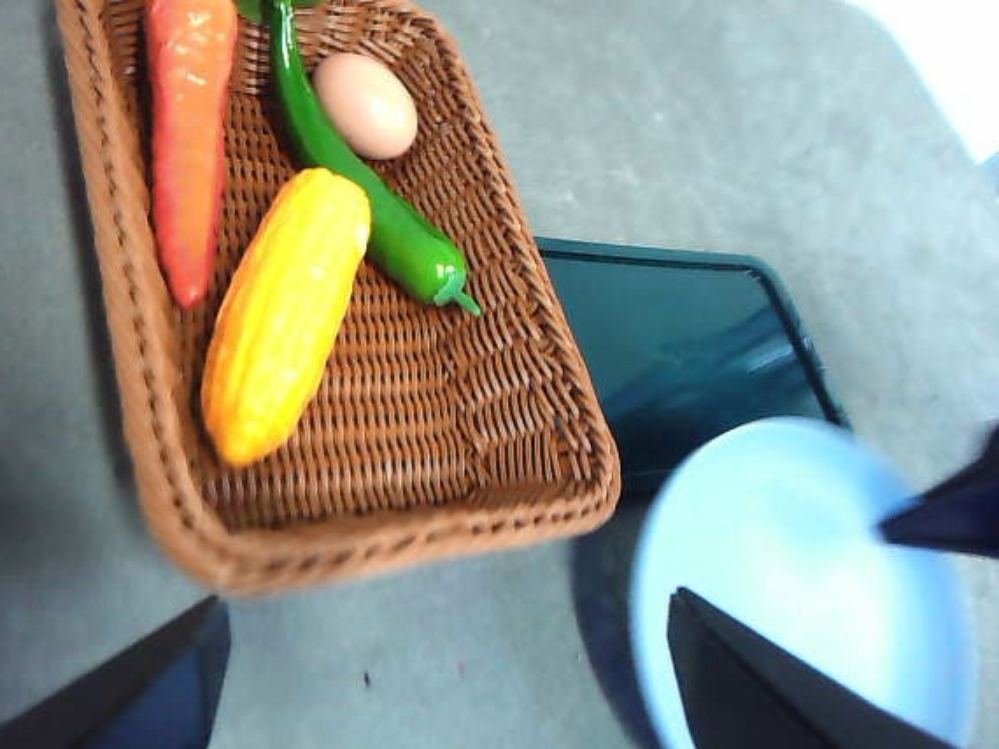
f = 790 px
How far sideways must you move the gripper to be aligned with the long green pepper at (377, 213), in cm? Approximately 3.6 centimetres left.
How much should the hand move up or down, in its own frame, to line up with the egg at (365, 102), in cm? The TCP, moving up or down in the gripper's own frame to center on the egg at (365, 102), needs to go 8.1 centimetres up.
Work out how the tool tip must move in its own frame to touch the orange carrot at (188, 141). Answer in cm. The fingertips will meet the orange carrot at (188, 141) after a gripper-frame move of 11.0 centimetres left, 6.4 centimetres up and 24.5 centimetres forward.
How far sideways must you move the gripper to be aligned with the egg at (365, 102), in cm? Approximately 4.4 centimetres left.
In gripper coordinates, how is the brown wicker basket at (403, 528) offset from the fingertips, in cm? It's 1.8 centimetres left, 6.2 centimetres down and 14.4 centimetres forward.
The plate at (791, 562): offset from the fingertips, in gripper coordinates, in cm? Measured from the fingertips in the gripper frame, the plate at (791, 562) lies 18.7 centimetres right, 15.6 centimetres down and 28.2 centimetres forward.
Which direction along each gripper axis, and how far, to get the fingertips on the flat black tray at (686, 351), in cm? The TCP reaches the flat black tray at (686, 351) after a tool-frame translation of 14.8 centimetres right, 6.5 centimetres down and 38.5 centimetres forward.
